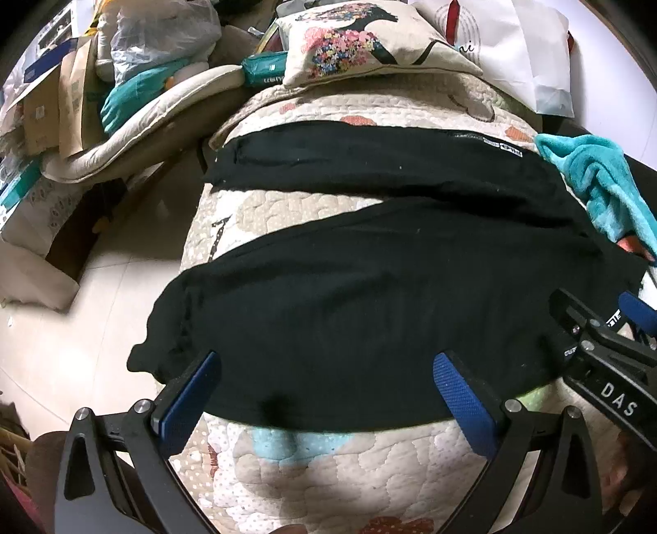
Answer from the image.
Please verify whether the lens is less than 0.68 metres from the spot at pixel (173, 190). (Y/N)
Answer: N
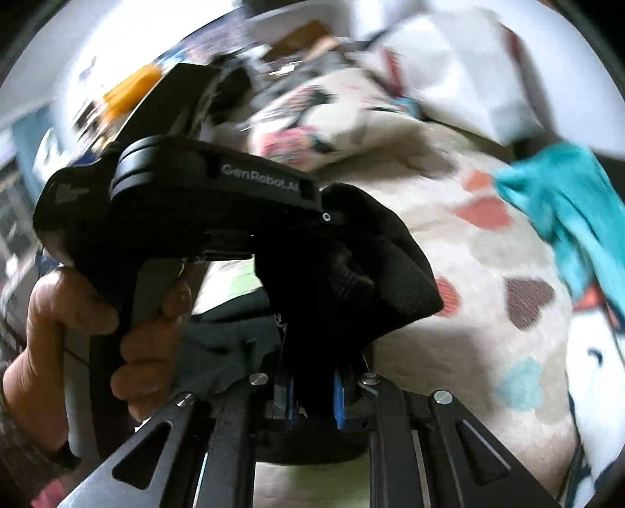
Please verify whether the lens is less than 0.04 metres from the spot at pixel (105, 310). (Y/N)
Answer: N
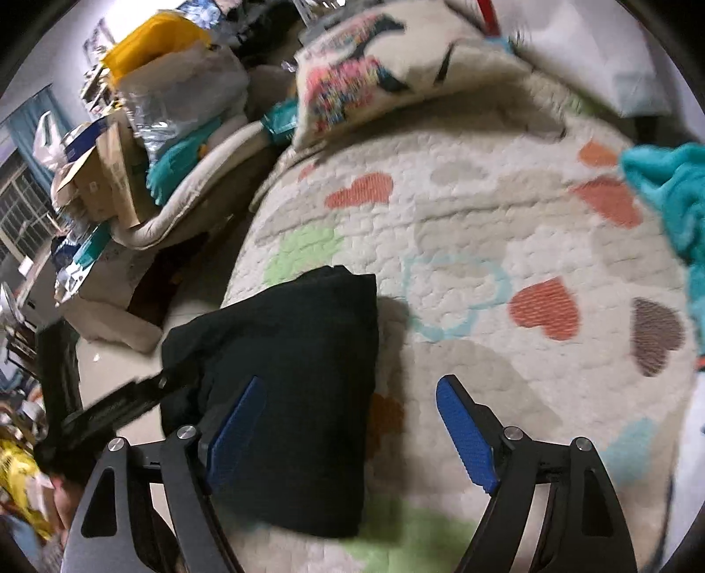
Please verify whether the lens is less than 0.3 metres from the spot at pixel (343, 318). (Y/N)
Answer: Y
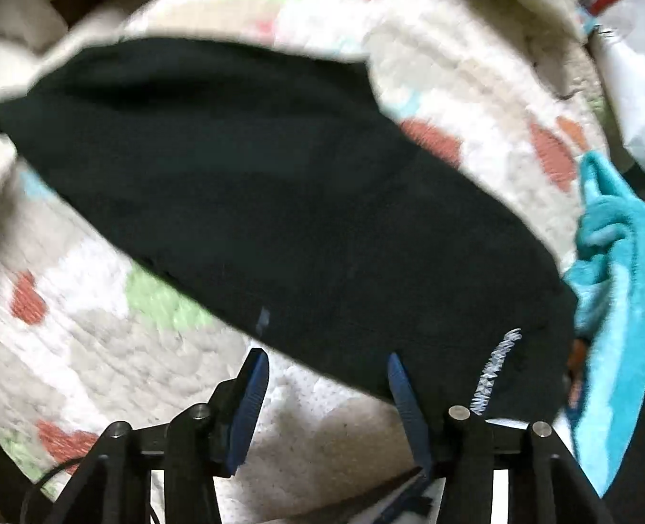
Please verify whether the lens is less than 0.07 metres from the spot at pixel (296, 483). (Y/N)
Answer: N
